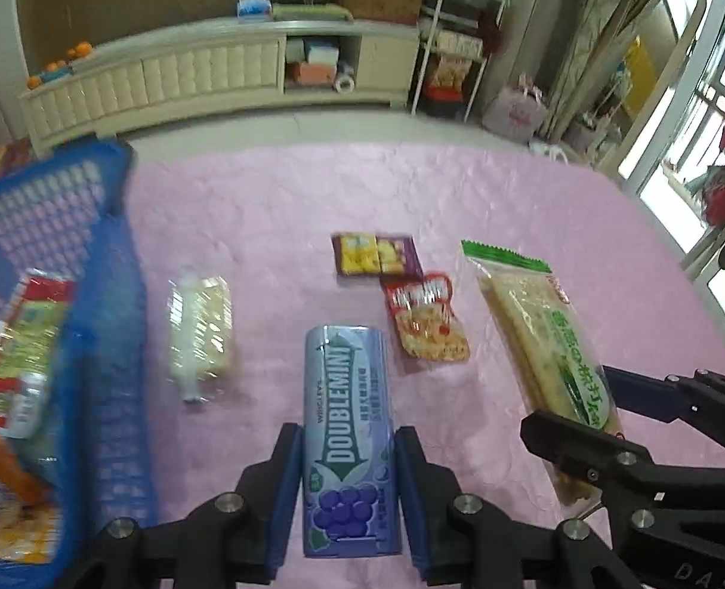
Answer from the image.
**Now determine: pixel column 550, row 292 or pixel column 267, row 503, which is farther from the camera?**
It's pixel column 550, row 292.

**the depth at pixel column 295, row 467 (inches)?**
Looks like 3.7 inches.

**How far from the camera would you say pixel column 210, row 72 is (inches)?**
About 46.2 inches.

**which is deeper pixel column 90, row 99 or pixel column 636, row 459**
Pixel column 90, row 99 is the farther one.

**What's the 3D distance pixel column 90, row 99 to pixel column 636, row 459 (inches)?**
It's about 67.7 inches.

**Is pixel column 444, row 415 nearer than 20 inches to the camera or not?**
yep

